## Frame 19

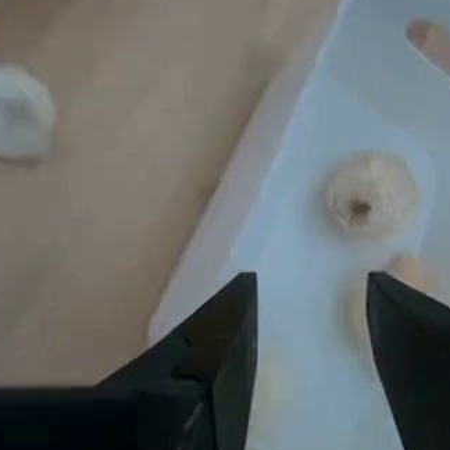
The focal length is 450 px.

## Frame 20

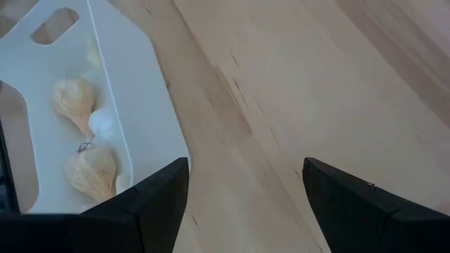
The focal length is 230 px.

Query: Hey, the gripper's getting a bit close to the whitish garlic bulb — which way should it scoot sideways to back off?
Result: Right
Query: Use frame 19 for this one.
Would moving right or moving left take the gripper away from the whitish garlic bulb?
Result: Left
